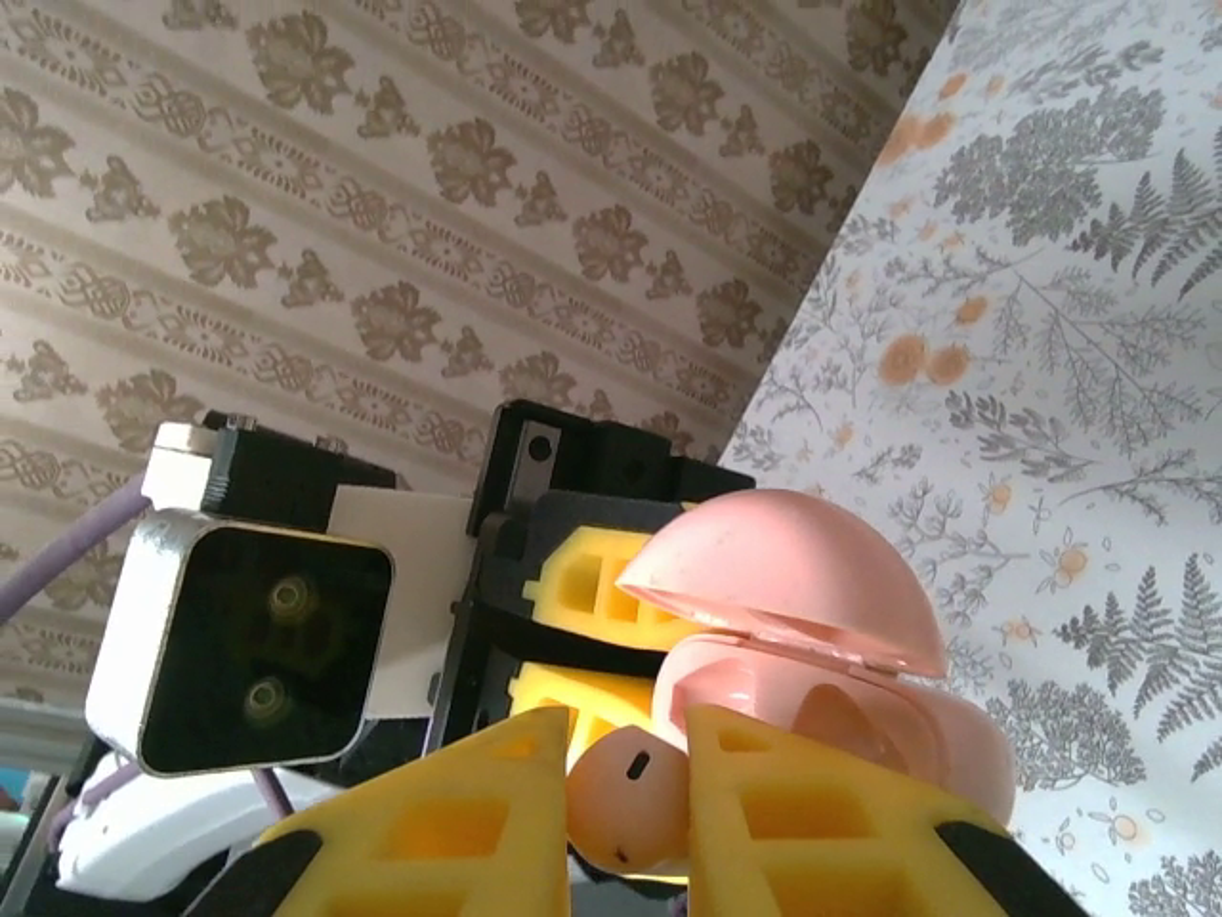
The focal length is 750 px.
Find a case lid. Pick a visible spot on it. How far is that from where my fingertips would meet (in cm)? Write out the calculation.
Where the fingertips would meet: at (626, 742), depth ≈ 9.3 cm
Case lid: at (766, 564), depth ≈ 8.5 cm
Ahead = object depth - fingertip depth = 8.5 - 9.3 = -0.8 cm
Right of the fingertips ≈ 1.6 cm
Down from the fingertips ≈ -2.3 cm
Straight-line distance = √(ahead² + right² + down²) = √((-0.8)² + 1.6² + (-2.3)²) = 2.9 cm
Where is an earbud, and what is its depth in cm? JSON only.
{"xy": [625, 788], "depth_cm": 8.8}
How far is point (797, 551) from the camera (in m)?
0.084
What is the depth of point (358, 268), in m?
0.587
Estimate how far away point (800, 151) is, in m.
0.689
